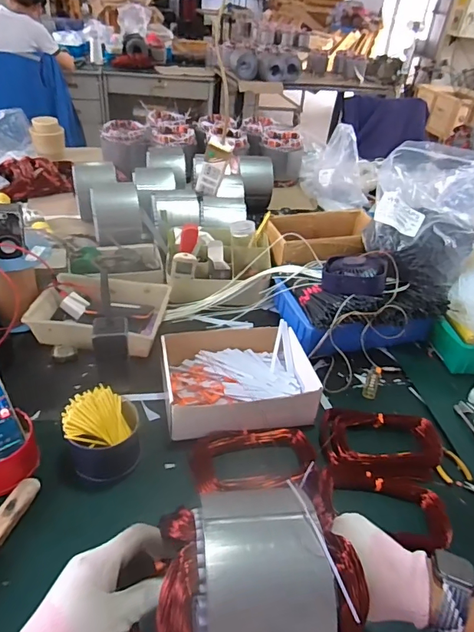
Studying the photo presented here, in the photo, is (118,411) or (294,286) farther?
(294,286)

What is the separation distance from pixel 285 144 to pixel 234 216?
2.004ft

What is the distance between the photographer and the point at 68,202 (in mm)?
1381

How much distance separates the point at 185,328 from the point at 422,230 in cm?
52.7

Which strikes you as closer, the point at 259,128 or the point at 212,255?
the point at 212,255

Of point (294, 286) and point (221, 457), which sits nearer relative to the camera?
point (221, 457)

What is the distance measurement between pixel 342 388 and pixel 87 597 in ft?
1.806

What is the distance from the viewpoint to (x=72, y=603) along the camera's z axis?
1.136 ft

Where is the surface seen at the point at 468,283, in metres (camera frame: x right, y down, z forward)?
(0.463, -0.064, 0.871)

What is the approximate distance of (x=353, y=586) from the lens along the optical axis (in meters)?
0.356

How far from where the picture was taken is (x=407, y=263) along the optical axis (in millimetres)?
894

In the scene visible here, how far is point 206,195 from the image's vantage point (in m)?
1.153

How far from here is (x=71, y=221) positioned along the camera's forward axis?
1.213 m

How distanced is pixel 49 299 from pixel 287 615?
726 millimetres

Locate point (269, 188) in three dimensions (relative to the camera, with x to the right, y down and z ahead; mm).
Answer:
(101, -399, 1373)

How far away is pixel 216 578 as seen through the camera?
0.341 m

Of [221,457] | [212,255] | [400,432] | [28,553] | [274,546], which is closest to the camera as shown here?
[274,546]

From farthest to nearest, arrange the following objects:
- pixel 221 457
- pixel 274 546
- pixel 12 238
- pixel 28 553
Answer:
pixel 12 238
pixel 221 457
pixel 28 553
pixel 274 546

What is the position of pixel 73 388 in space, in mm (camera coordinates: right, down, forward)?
(-285, 127, 763)

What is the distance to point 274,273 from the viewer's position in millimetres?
959

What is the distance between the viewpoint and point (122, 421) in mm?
639

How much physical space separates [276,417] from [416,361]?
1.180 ft

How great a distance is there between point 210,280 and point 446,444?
54.5 cm
